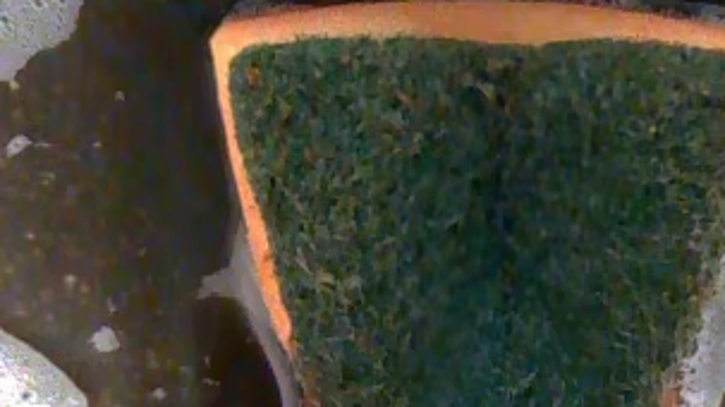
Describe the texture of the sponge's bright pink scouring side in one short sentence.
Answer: The scouring side is actually dark green, and it looks rough and fibrous.
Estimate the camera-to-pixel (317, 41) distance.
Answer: 0.073m.
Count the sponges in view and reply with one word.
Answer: One
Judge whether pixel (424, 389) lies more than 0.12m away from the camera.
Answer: No.
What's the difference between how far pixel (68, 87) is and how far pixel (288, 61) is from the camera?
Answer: 0.020m.
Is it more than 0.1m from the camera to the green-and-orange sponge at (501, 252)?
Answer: No.
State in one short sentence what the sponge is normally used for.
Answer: It is normally used for scrubbing and cleaning dishes or surfaces.
